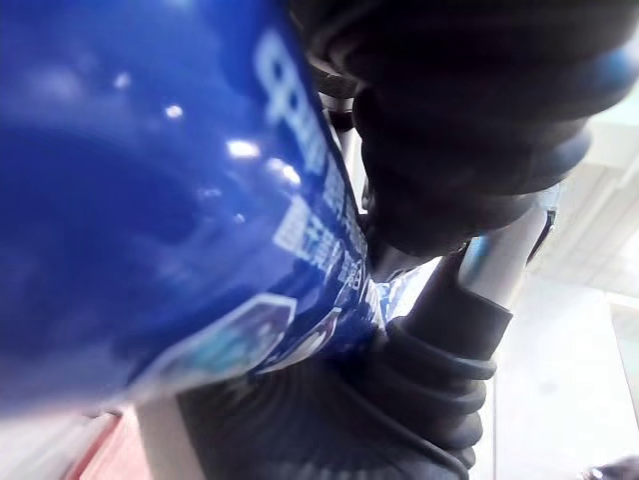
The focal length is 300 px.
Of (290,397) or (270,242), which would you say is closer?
(270,242)

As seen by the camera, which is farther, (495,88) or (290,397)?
(290,397)

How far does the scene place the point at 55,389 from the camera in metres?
0.053

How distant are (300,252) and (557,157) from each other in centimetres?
5.8

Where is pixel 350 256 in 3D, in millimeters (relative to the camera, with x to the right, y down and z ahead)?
(6, 2, 83)

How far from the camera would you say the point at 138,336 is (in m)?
0.057

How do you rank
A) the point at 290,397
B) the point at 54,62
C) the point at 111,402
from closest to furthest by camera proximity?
1. the point at 54,62
2. the point at 111,402
3. the point at 290,397

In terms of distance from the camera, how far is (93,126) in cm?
4.1

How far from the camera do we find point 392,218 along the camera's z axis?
84 millimetres

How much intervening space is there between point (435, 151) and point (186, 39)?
0.050m

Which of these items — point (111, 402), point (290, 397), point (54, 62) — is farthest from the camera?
point (290, 397)

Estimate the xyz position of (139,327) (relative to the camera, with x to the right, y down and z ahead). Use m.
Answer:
(-0.035, 0.014, 0.056)

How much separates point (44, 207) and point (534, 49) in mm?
73

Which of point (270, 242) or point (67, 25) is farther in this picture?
point (270, 242)

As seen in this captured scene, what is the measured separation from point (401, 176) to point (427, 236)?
0.020m

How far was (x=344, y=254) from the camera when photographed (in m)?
0.080

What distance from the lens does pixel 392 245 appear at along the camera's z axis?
0.301ft

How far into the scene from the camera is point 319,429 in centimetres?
10.2

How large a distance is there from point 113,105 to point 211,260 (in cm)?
2.7

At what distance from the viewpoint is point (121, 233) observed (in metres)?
0.046

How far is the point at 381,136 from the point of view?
0.070 m

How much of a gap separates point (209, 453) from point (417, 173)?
98 millimetres

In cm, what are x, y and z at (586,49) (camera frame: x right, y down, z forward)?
(4.0, -3.1, 4.6)
